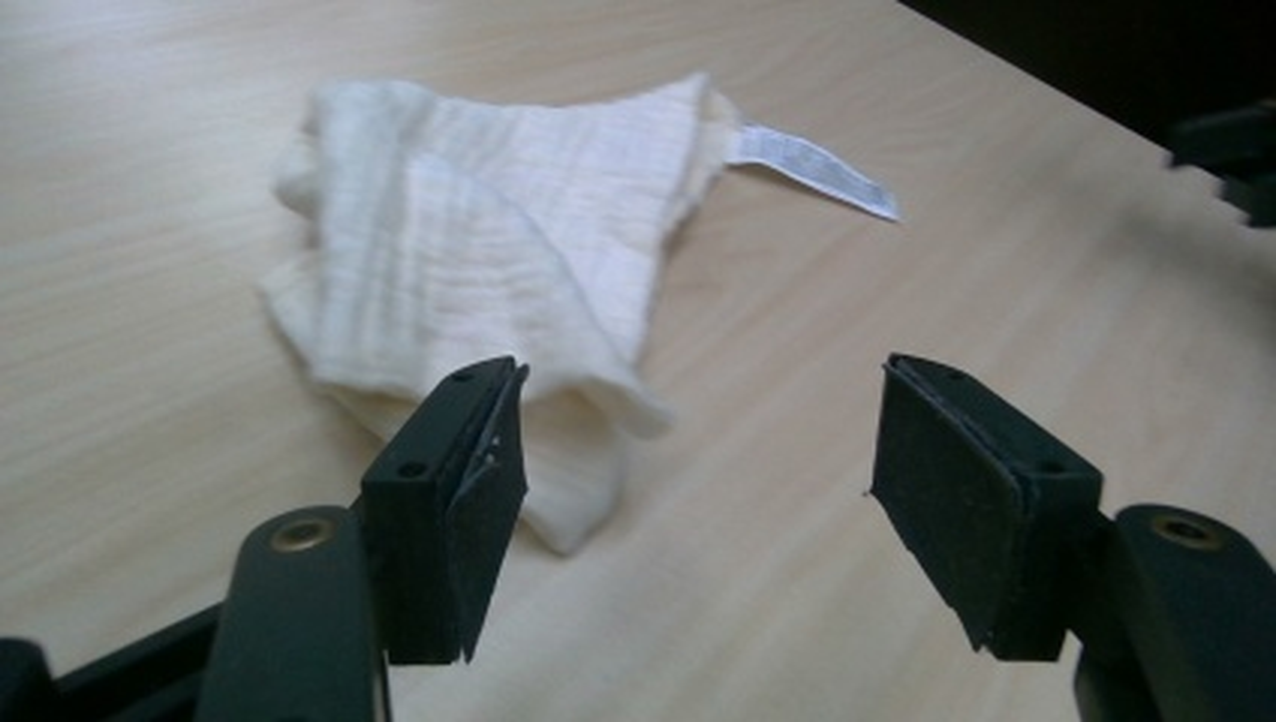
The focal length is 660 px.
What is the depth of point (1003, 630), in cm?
7.2
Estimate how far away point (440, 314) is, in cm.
18.2
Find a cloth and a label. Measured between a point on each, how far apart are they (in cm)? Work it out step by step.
Cloth: at (480, 227), depth ≈ 19.8 cm
Label: at (814, 163), depth ≈ 33.6 cm
Gap across the image ≈ 15.1 cm
Depth gap = 33.6 - 19.8 = 13.8 cm
Distance = sqrt(gap across the image^2 + depth gap^2) = sqrt(15.1^2 + 13.8^2) = 20.5 cm
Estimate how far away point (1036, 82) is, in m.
0.507
